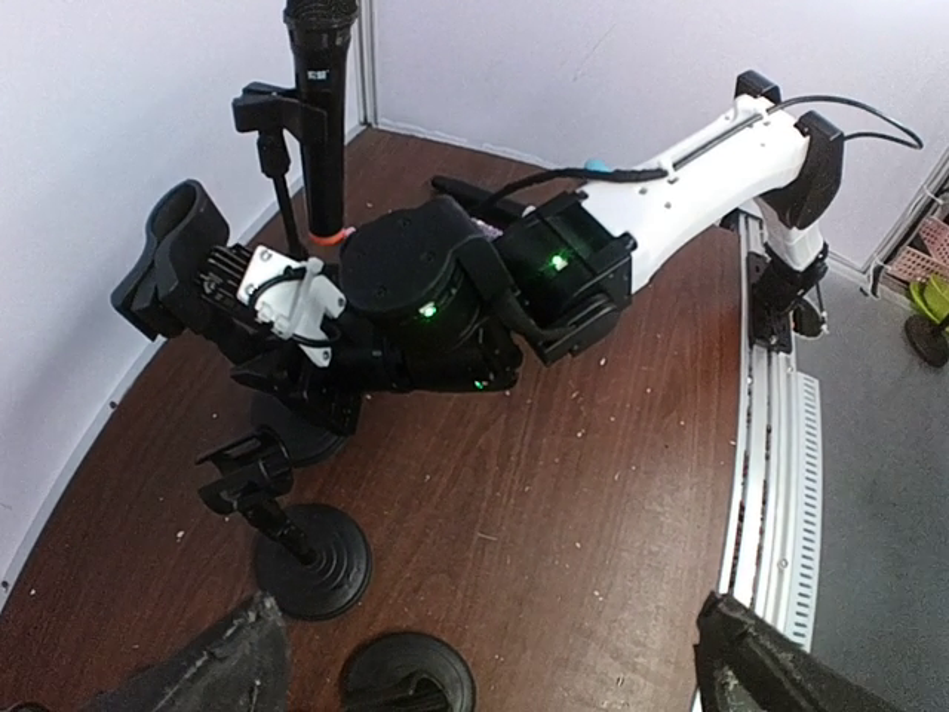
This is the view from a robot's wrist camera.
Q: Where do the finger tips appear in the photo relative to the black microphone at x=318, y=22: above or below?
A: The finger tips appear below the black microphone at x=318, y=22 in the photo.
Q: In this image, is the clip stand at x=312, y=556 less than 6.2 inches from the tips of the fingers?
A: no
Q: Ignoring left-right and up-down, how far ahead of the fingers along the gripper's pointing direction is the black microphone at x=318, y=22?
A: Approximately 9.7 inches.
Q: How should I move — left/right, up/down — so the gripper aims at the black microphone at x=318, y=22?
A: Shift it 4.3 inches to the left and 7.1 inches up.
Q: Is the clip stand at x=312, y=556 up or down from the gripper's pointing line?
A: In the gripper's own frame, pointing straight at the clip stand at x=312, y=556 requires the gripper to move down.
